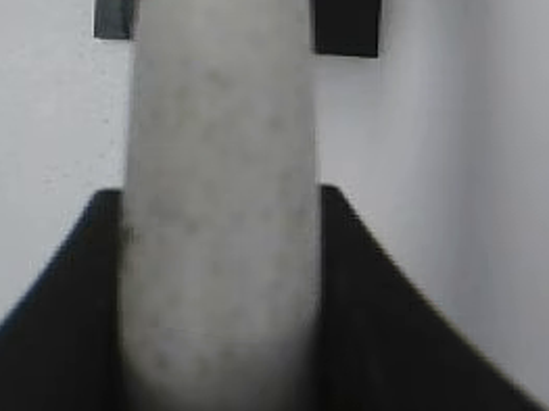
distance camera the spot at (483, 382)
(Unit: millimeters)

83 mm

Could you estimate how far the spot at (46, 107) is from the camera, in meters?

0.283 m

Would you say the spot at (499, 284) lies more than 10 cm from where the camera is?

yes

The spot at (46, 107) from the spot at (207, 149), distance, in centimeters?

19.9 cm

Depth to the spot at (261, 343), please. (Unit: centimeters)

9.5 cm

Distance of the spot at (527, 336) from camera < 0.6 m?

yes

